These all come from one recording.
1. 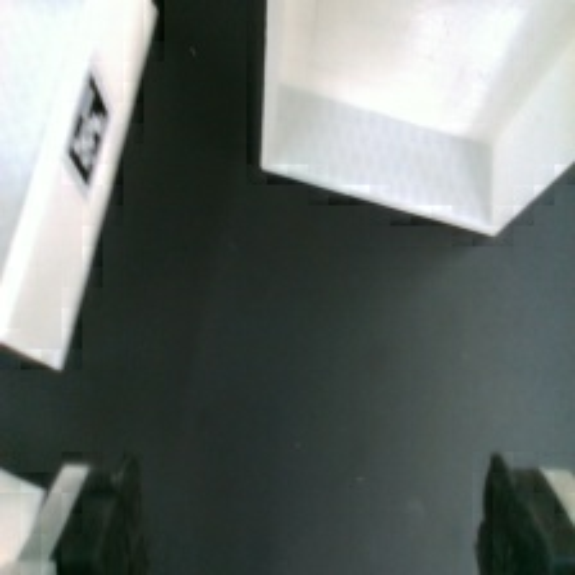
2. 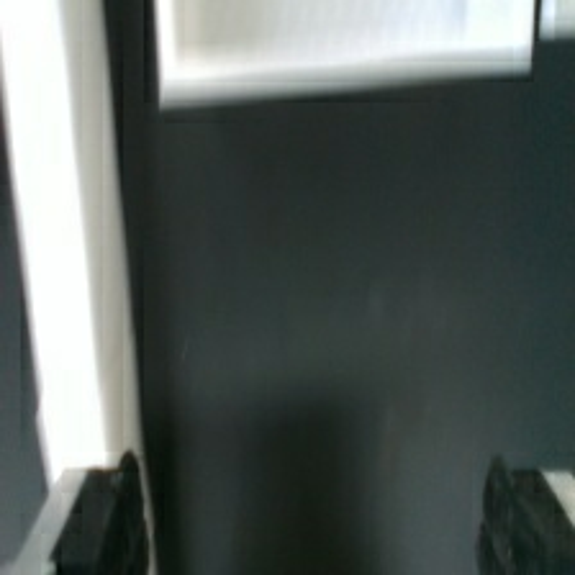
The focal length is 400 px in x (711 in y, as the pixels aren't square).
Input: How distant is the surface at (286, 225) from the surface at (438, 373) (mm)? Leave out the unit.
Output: 76
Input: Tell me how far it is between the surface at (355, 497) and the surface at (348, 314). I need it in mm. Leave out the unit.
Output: 49
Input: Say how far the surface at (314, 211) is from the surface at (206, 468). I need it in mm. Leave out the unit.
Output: 82
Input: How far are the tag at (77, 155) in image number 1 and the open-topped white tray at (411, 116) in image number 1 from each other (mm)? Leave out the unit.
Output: 145
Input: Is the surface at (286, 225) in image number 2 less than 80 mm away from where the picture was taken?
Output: Nope.
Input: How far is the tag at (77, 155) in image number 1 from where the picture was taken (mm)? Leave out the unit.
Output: 152
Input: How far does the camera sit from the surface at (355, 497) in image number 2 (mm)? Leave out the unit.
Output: 186
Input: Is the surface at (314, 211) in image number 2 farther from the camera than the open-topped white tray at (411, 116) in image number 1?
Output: Nope.
